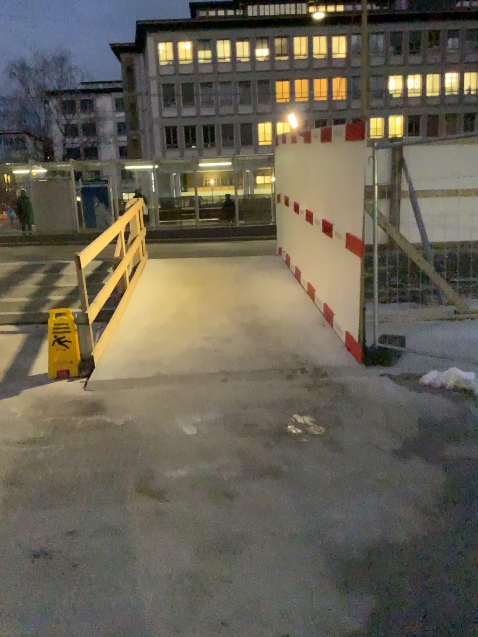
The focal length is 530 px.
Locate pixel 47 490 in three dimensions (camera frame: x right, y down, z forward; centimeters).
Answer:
(-103, 97, 285)

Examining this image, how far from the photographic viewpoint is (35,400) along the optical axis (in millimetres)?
4199

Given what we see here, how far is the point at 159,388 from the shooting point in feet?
14.2

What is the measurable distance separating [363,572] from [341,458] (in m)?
0.98

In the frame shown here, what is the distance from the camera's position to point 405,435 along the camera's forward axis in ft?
10.9

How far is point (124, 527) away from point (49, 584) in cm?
43

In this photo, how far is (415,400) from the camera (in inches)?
153

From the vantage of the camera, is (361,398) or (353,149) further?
(353,149)

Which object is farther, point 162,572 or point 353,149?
point 353,149

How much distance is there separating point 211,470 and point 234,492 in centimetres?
28

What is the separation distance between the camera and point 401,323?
493cm

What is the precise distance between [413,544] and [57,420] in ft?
8.36

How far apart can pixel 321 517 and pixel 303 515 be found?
8 cm

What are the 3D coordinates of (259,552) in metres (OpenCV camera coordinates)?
(0.09, 1.04, 2.28)

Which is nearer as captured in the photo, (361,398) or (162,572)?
(162,572)

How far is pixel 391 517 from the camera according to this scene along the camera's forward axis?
2.49 meters

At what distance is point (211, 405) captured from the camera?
155 inches

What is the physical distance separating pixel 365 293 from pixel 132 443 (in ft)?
8.44

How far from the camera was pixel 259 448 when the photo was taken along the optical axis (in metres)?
3.26

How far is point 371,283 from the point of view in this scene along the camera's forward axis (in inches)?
189

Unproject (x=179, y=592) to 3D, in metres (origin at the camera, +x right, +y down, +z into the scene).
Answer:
(-0.23, 1.10, 2.07)

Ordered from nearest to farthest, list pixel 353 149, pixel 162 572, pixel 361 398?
pixel 162 572 → pixel 361 398 → pixel 353 149

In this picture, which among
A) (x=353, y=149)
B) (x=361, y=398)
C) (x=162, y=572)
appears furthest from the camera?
(x=353, y=149)
